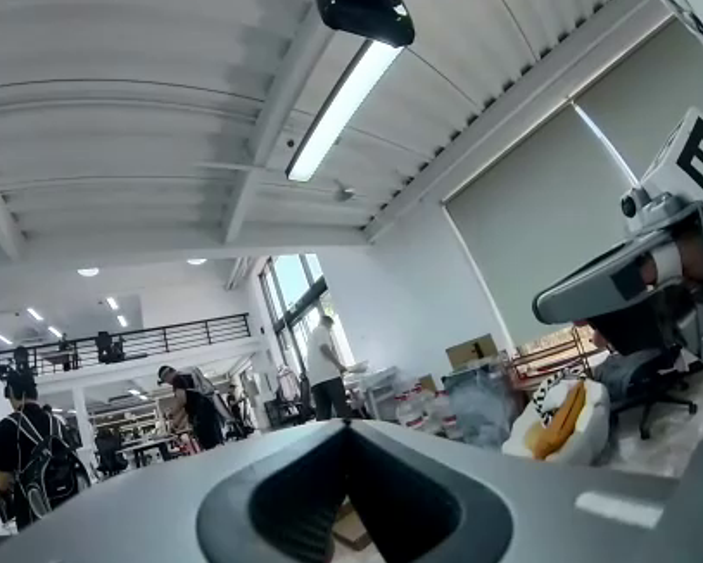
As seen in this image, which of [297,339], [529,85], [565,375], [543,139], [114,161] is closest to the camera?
[114,161]

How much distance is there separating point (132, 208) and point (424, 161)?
2692 millimetres

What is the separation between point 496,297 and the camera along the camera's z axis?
2525 mm

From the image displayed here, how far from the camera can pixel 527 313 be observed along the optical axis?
2.297m

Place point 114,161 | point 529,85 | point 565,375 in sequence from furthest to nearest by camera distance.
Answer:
point 529,85, point 565,375, point 114,161

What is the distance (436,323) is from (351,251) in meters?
1.448

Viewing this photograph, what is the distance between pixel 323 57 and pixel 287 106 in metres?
0.375

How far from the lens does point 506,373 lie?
212.2 centimetres

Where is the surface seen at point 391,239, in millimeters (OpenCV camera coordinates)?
(509, -545, 3308)

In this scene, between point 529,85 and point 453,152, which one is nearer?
point 529,85

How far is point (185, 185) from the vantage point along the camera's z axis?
5.535 ft

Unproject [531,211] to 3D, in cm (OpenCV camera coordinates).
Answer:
(172.4, -68.9, 220.9)

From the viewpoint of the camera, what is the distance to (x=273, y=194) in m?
2.208

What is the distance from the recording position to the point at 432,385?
2.870m

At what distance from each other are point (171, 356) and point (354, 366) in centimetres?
370.0

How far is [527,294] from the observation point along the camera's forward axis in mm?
2299

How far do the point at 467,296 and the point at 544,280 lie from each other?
31.14 inches

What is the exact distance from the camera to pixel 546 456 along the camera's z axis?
1.141 metres

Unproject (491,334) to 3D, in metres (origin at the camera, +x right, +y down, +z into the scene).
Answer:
(1.423, 0.522, 2.440)

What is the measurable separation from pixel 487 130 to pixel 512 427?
8.739ft

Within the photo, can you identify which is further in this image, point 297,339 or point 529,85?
point 297,339

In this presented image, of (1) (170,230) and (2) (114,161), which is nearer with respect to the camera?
(2) (114,161)

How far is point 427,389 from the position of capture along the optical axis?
2807 mm
